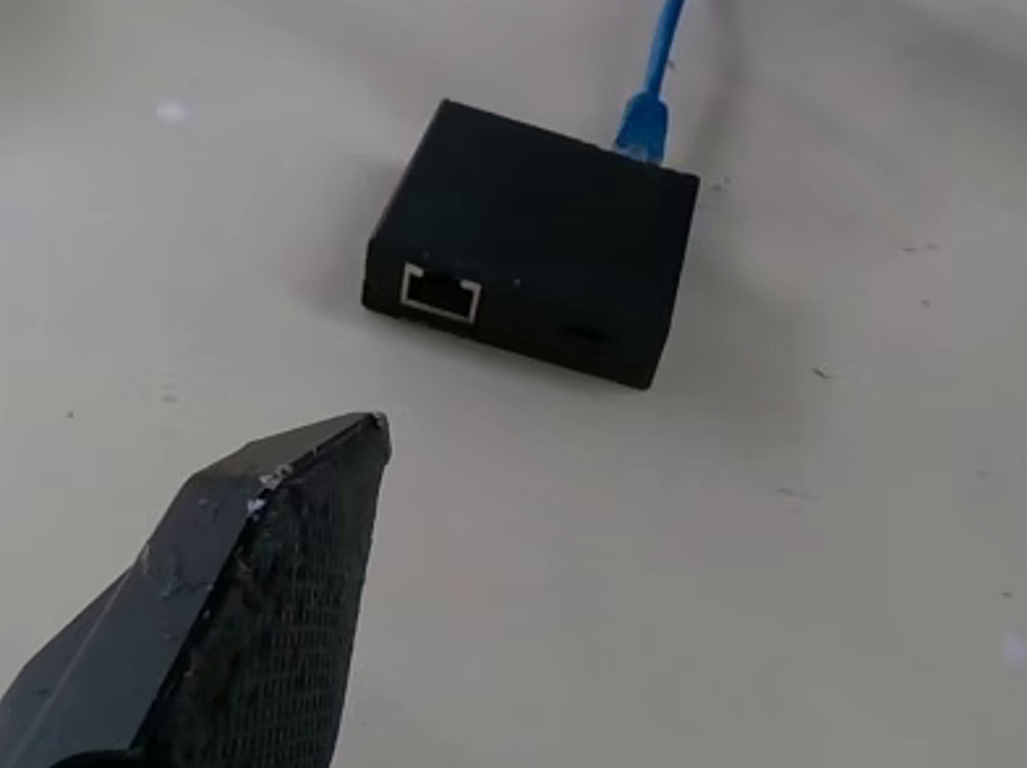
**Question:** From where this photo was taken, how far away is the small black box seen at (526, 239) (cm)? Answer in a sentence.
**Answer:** From the viewpoint of this photo, the small black box seen at (526, 239) is 19 cm away.

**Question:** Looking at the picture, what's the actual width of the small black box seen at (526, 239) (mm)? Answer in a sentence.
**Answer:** For the small black box seen at (526, 239), the width is 54 mm.

